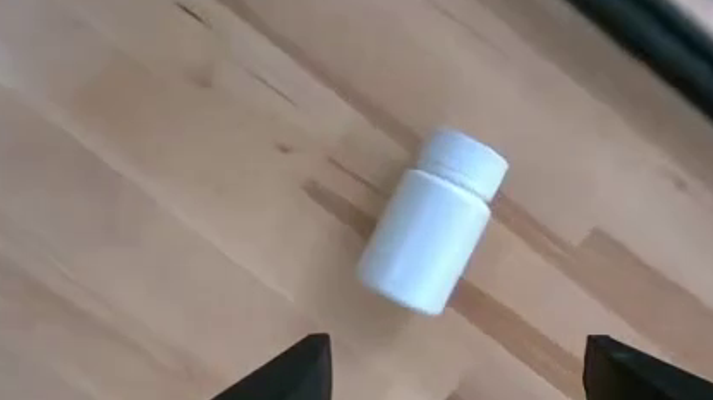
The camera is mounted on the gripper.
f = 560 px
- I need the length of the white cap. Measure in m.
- Approximately 0.034m.
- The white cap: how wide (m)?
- Approximately 0.019m.
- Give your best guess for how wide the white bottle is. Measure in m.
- Approximately 0.038m.
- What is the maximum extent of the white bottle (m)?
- Approximately 0.070m.
